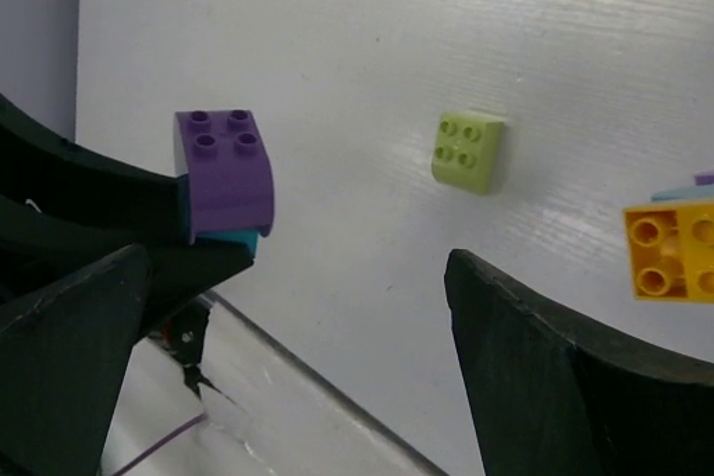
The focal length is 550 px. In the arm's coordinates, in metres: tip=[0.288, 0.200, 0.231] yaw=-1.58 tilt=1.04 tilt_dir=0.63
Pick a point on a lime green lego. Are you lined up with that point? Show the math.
Lime green lego: pixel (468, 138)
Going straight down, the gripper lands at: (586, 193)
Error right in the picture ≈ -0.060 m
Error up in the picture ≈ 0.029 m
Picture right, in the arm's axes = (cos(yaw), sin(yaw)) = (cos(-1.58), sin(-1.58)) = (-0.009, -1.000)
Picture up, in the arm's axes = (-sin(yaw), cos(yaw)) = (1.000, -0.009)
Move = error right × picture right + error up × picture up = -0.060 × (-0.009, -1.000) + 0.029 × (1.000, -0.009) = (0.030, 0.060) m
New position = tip + move = (0.288, 0.200) + (0.030, 0.060) = (0.318, 0.260) m
Distance to move = √(0.030² + 0.060²) = 0.067 m
Lined up (within 0.02 m)? 0.067 ≥ 0.02, so no
